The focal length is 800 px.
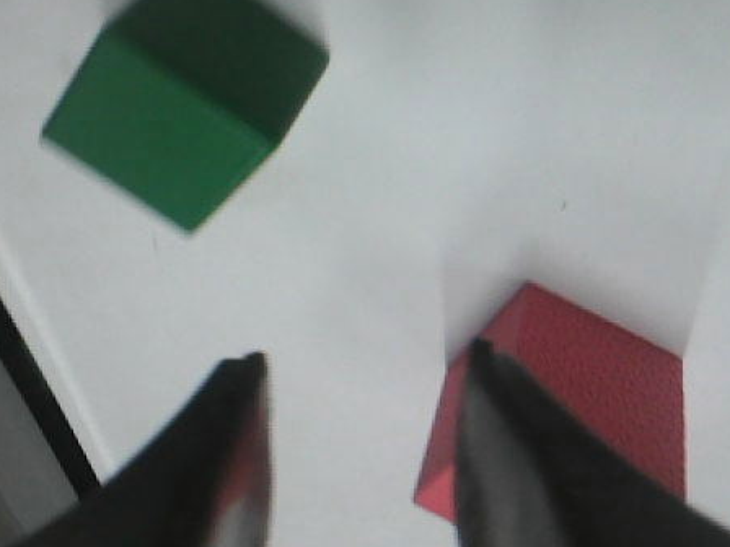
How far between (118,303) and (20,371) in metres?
0.089

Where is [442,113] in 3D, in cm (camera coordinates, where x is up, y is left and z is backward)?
(4.4, -2.1, -21.6)

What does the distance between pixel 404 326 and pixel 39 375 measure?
0.197m

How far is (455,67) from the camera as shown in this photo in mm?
206

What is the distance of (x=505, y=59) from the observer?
0.200 m

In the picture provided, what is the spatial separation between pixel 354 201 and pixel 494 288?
5.3 cm

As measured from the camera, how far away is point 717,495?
0.986 ft

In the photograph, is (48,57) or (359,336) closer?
(48,57)

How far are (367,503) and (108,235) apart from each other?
212 mm

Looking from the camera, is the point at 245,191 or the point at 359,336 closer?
the point at 245,191

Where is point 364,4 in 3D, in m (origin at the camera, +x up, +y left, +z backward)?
(0.068, 0.000, -0.199)

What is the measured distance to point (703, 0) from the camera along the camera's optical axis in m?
0.178

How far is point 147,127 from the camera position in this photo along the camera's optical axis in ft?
0.602

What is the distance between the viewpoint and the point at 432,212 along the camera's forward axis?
0.243 meters

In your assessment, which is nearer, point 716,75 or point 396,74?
point 716,75

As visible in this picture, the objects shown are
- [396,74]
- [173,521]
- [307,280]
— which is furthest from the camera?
[307,280]

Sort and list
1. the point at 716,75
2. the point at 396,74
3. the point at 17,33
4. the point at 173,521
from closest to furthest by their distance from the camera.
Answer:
the point at 173,521 → the point at 716,75 → the point at 396,74 → the point at 17,33

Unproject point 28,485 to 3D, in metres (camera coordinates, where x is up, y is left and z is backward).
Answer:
(-0.101, 0.161, -0.391)

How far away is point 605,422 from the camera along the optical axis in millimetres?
228

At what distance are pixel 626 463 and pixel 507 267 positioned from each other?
0.169 meters

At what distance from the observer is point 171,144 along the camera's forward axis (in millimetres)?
185

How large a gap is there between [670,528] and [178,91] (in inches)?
5.43

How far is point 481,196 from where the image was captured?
233 mm
